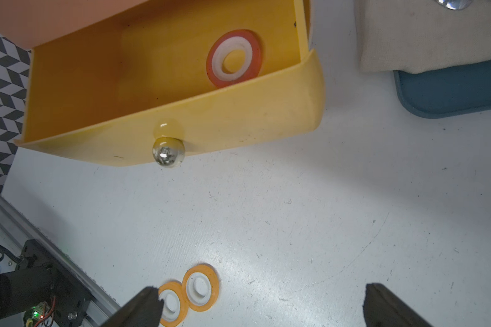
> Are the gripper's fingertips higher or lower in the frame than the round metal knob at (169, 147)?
lower
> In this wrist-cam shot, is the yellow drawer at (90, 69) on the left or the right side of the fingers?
left
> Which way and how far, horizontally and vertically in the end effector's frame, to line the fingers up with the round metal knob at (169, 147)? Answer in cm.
6.0 cm to the left, 3.4 cm up
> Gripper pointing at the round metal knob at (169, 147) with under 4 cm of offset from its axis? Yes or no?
no
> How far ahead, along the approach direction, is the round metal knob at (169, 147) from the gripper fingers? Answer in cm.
approx. 8.0 cm
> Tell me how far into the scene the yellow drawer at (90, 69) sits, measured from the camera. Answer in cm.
approx. 21.6 cm
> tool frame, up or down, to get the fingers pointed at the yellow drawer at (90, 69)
up
